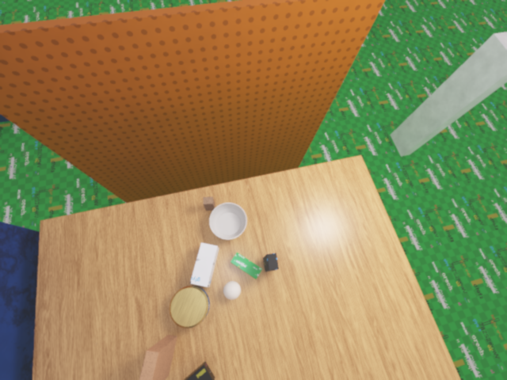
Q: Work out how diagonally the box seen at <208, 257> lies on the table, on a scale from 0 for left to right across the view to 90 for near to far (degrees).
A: 79°
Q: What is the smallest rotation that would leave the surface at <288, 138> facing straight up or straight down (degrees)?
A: 90°
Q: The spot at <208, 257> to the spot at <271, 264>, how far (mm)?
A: 144 millimetres
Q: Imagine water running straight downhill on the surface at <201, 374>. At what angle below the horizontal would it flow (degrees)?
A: 1°
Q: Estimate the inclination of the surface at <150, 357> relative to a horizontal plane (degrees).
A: 0°
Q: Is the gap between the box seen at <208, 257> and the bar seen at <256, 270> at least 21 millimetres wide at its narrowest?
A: yes
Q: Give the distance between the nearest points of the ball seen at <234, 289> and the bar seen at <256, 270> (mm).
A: 30 millimetres
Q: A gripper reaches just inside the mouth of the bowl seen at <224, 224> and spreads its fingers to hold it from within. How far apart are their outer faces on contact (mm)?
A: 88 millimetres
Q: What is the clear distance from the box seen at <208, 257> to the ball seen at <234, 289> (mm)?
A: 35 millimetres
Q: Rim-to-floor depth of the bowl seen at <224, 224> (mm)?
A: 34 millimetres
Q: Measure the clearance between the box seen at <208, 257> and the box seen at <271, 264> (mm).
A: 112 millimetres
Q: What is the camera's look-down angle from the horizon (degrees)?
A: 69°
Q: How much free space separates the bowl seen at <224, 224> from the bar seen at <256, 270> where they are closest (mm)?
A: 32 millimetres
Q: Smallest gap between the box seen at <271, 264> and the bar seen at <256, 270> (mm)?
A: 7 millimetres
